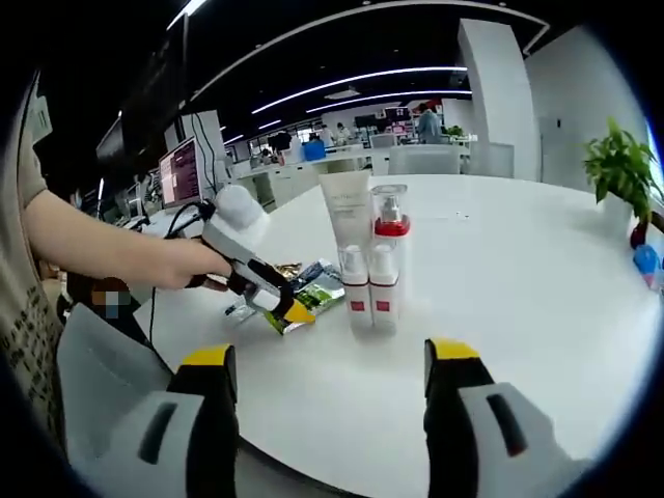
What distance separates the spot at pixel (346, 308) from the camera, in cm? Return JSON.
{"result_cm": 31}

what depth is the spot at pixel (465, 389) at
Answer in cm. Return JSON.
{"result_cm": 6}

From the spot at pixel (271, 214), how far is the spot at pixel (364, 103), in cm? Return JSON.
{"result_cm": 548}

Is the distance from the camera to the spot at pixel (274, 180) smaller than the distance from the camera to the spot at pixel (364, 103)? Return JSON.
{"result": true}

